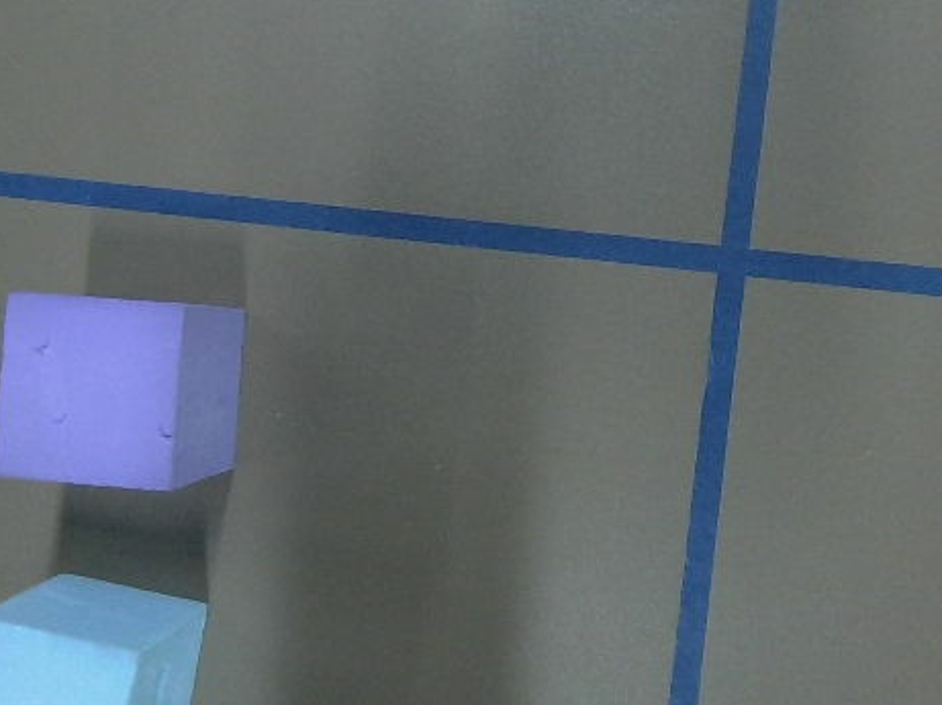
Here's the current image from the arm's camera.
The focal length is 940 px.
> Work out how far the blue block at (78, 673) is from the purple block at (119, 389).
9.2 cm
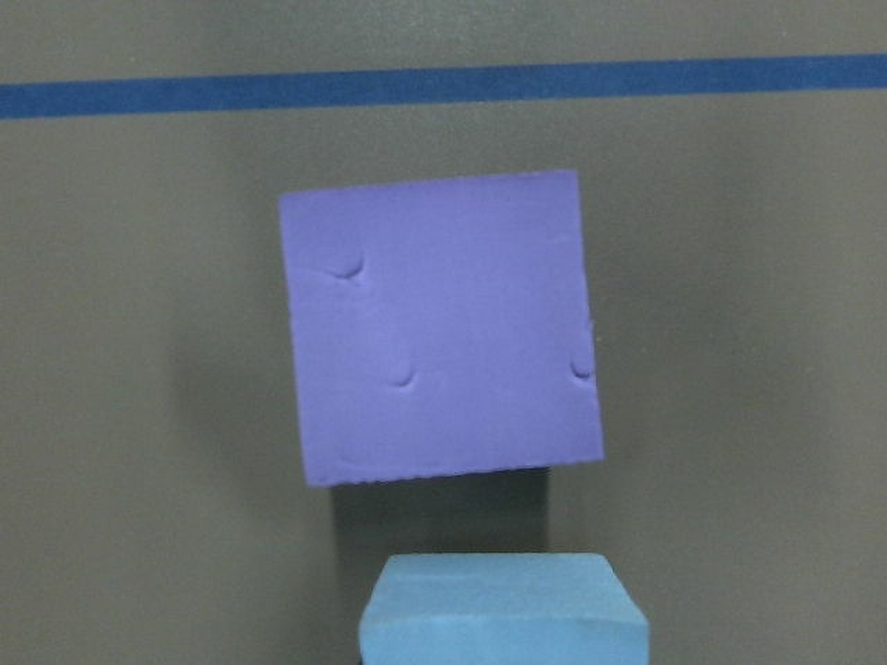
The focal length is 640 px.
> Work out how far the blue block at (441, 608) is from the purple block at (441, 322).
5.8 cm
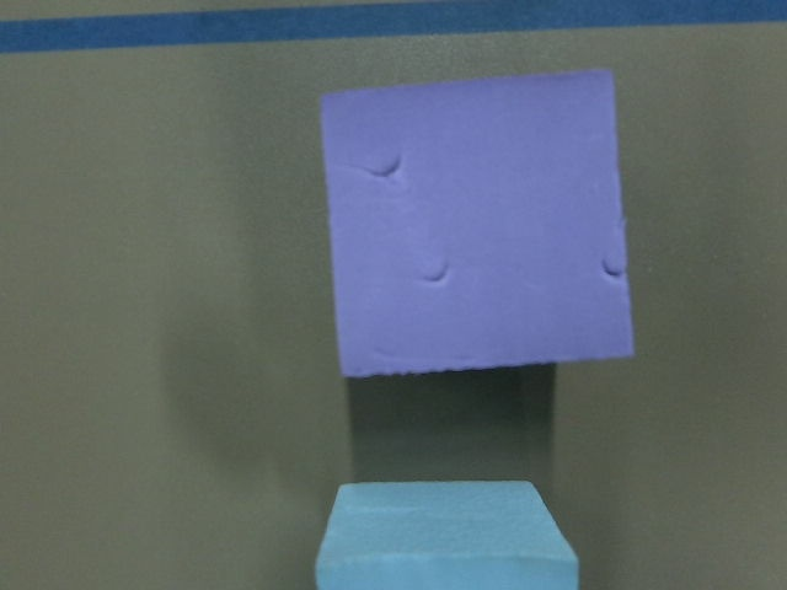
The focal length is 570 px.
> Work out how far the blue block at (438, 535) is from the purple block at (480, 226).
7.1 cm
